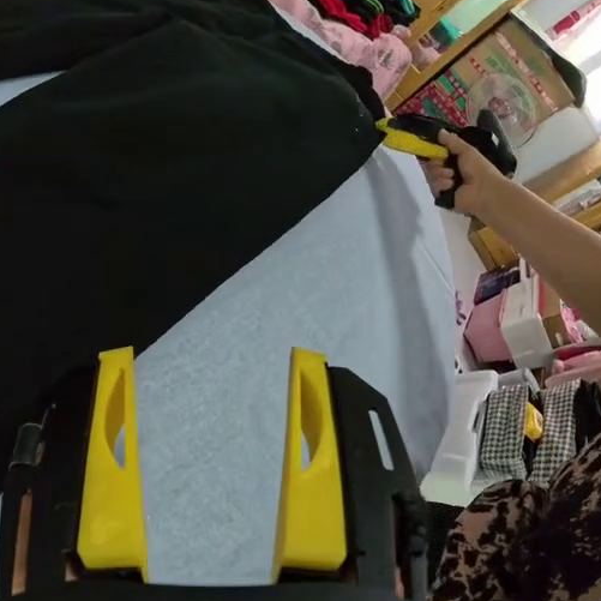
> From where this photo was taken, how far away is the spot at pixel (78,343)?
19.1 centimetres.
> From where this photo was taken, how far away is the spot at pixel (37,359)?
17.1 centimetres.
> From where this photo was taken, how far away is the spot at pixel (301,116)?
41.5 centimetres.
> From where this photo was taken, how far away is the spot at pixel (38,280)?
18.9 centimetres.
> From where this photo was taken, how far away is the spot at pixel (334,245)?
39.9 centimetres.
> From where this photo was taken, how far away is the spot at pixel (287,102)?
40.8 centimetres.
